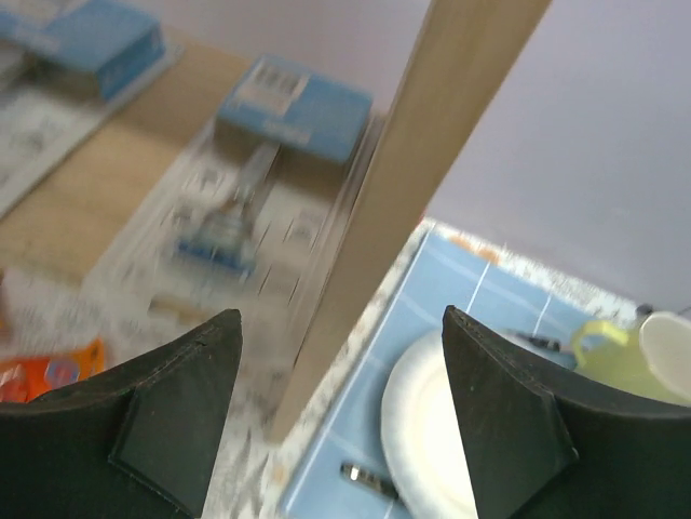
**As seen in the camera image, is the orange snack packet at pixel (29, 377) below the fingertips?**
yes

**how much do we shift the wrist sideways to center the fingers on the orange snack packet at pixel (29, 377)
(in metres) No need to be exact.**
0.25 m left

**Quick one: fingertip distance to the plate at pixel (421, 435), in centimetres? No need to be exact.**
28 cm

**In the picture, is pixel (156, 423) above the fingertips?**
no

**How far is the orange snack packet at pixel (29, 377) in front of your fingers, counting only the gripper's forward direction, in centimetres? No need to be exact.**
6 cm

